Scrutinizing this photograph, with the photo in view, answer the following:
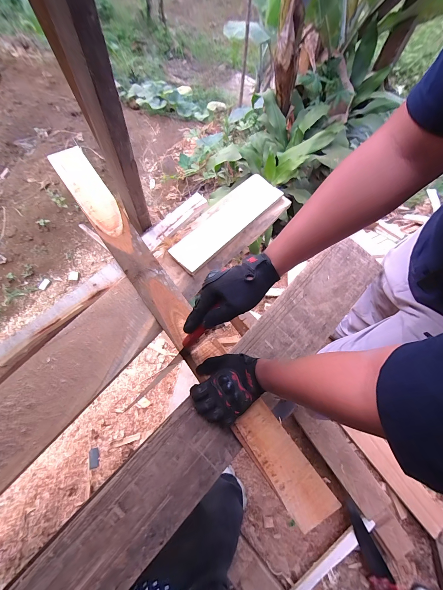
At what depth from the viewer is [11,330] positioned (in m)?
1.804

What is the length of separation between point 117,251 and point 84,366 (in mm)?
286

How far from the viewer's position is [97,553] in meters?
0.441

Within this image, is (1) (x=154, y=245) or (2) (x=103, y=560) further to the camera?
(1) (x=154, y=245)

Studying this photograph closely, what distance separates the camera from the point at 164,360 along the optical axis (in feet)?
4.458

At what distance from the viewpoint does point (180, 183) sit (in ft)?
7.052

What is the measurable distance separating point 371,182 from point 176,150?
94.06 inches

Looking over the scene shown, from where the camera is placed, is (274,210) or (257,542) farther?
(257,542)

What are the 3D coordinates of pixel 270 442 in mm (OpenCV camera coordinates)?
(99, 297, 484)

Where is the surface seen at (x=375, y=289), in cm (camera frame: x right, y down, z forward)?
(46.9, -1.8, 73.4)

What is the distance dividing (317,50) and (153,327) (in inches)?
60.45

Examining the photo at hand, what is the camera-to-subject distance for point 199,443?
0.503 metres

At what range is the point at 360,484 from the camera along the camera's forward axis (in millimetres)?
932

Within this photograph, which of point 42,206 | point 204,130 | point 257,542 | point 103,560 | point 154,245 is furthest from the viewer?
point 204,130

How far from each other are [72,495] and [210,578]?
837 mm

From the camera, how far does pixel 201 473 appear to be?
1.593 ft

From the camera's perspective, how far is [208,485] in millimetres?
475

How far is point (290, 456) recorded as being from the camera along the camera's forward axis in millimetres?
476

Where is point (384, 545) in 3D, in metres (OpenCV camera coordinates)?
(0.630, 0.968, 0.926)

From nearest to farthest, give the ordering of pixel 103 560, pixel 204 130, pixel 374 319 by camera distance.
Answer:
pixel 103 560 → pixel 374 319 → pixel 204 130

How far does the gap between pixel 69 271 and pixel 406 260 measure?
2.234 metres

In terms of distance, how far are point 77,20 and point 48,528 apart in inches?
58.48

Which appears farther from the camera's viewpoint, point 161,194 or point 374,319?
point 161,194
